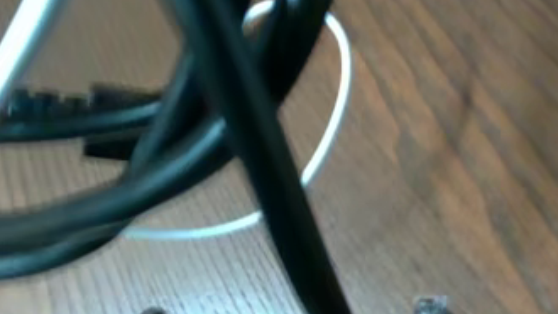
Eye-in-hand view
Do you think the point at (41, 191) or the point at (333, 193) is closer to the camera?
the point at (333, 193)
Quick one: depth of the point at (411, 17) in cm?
24.6 centimeters
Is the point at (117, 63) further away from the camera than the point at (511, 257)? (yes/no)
yes
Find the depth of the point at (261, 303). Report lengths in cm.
22.7 centimeters
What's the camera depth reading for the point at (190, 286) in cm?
24.1 centimeters
